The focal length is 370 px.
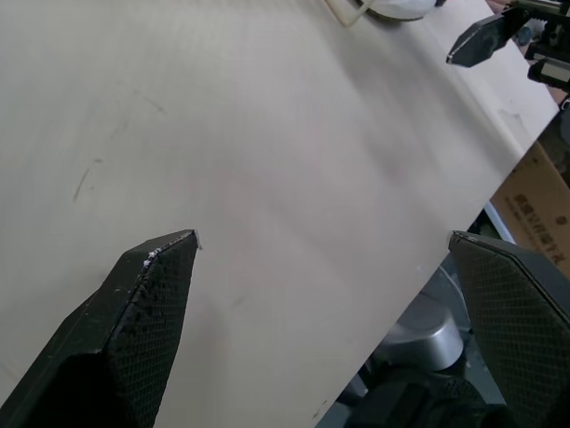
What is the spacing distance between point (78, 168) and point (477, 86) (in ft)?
1.379

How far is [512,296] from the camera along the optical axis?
7.1cm

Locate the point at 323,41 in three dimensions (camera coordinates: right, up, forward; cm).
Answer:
(2.6, 11.6, 24.4)

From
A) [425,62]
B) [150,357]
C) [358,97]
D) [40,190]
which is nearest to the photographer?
[150,357]

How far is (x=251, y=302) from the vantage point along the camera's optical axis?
0.135 metres

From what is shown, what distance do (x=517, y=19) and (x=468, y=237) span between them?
24.4 centimetres

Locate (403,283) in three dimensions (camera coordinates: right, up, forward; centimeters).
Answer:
(6.3, -3.6, 19.3)

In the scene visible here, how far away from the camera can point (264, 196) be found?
0.159m

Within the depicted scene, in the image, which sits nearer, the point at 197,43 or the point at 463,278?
the point at 463,278

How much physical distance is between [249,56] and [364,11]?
0.525ft

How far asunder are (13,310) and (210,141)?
3.56 inches

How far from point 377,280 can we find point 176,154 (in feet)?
0.366

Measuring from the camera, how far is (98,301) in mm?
63

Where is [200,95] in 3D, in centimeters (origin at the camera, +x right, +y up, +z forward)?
(-3.7, 5.2, 16.1)

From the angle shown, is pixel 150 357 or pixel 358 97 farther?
pixel 358 97

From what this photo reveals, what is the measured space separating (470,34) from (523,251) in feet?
0.695

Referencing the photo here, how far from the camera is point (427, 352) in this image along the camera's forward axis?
37.9cm

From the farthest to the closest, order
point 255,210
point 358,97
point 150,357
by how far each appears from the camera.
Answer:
point 358,97
point 255,210
point 150,357

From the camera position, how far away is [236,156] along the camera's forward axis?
0.159 m

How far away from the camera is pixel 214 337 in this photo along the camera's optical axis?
0.121 m

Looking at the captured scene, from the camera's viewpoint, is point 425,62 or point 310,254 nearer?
point 310,254

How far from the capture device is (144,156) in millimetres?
134

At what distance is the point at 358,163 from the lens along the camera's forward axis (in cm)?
21.1
